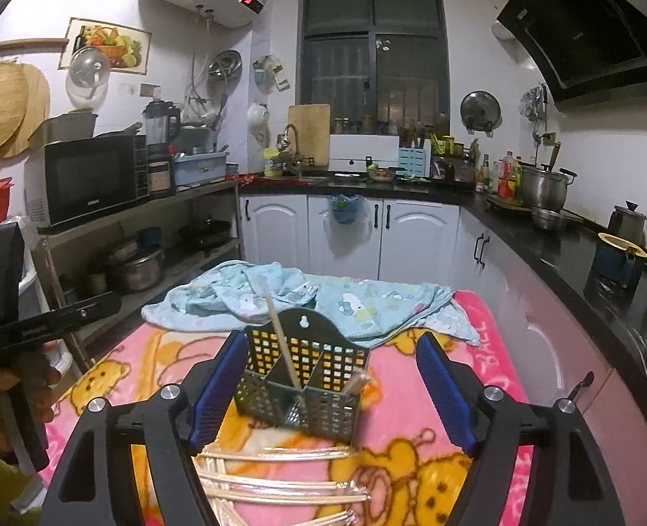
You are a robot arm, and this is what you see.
What's the distance from my viewpoint to the black counter at (565,268)? No need to be exact.
41 centimeters
In this image, is the spot at pixel (335,30) over 85 centimeters away from the camera? (Y/N)
Y
Distance, the black counter at (565,268) to the spot at pixel (494,459)? No need to be exact.
58 centimeters
How far away from the viewer does the spot at pixel (434,116) sit? No need to be exact.
170 centimeters
Distance between the spot at pixel (434,116) and the spot at pixel (477,341) please
No need to be exact.
178 centimeters
Let me know the depth of the spot at pixel (169,279). No need to be exact.
111 centimeters
At what distance from the camera does the spot at pixel (172,262) appear? No need to be exact.
128 centimeters
